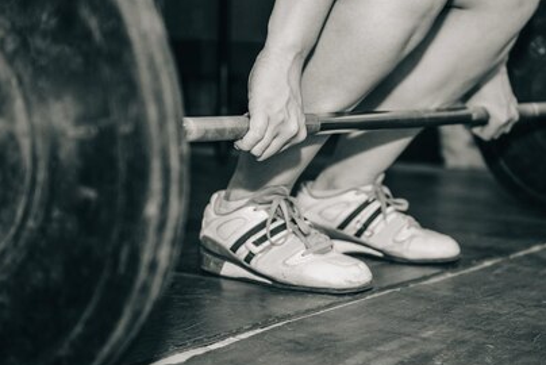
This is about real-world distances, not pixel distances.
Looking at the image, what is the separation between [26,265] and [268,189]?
70cm

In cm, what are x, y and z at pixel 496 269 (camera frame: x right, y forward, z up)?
(38, 150, -15)

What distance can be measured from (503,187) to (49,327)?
5.17 ft

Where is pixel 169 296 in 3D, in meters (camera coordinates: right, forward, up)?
(-0.15, 1.30, -0.16)

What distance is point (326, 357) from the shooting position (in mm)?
1003

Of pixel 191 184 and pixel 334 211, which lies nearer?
pixel 334 211

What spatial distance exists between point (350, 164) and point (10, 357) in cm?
93

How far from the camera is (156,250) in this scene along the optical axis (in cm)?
69

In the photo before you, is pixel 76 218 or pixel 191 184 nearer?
pixel 76 218

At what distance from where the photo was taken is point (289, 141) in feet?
3.65

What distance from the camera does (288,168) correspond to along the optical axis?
1.40 meters

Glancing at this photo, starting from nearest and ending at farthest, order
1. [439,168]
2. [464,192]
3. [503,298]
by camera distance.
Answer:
[503,298], [464,192], [439,168]

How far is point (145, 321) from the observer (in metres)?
0.70

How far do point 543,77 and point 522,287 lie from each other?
0.78 m

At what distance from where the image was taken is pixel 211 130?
1022mm

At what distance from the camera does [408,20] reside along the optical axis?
4.33 feet

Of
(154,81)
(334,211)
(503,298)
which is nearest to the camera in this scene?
(154,81)

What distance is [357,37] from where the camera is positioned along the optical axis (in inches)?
51.8

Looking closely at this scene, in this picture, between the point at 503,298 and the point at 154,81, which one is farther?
the point at 503,298

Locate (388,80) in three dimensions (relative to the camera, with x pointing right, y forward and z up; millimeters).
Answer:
(206, 1612, 181)

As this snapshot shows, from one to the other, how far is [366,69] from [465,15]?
340 millimetres

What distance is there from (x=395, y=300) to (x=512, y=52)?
3.22 ft

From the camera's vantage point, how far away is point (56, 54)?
2.34ft
